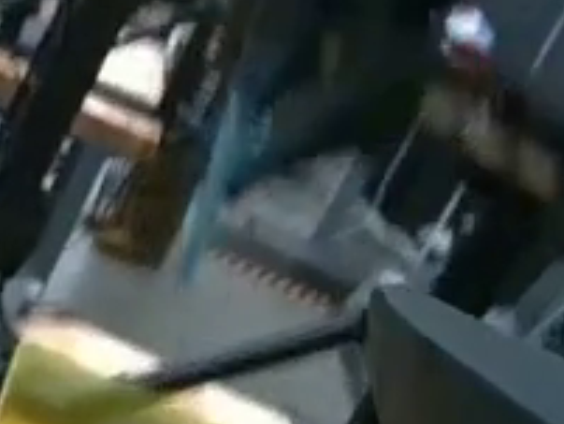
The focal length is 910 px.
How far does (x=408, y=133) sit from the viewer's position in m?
0.325

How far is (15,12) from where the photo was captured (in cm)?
170.3

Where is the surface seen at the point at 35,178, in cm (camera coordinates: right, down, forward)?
(-18.4, -2.5, 65.7)

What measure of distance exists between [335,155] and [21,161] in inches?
15.29

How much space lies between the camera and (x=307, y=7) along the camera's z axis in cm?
31.3

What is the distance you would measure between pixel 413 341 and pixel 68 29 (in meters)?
0.546

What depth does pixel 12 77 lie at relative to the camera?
5.401 feet

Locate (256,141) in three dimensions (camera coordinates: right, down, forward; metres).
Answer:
(-0.009, -0.023, 0.297)

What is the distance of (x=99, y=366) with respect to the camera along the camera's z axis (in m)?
0.785

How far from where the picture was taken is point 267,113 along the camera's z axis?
302mm

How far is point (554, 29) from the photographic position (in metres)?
3.962

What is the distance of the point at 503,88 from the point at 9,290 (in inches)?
22.45

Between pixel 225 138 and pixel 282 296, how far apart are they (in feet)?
10.893

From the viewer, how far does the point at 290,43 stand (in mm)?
308

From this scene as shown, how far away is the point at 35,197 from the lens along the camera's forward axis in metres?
0.665

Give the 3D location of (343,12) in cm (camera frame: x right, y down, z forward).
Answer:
(2.0, -6.8, 31.7)
